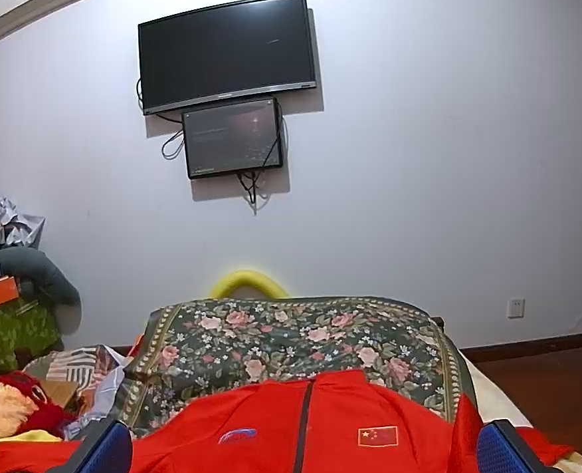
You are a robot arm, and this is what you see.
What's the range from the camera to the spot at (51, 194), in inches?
68.5 inches.

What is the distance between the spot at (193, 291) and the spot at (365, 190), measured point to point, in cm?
86.2 centimeters.

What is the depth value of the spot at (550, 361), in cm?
162.7 centimeters.

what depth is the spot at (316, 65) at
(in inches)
62.8 inches.

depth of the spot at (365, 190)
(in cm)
168.8 centimeters.

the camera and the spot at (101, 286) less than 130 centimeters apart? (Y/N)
N.

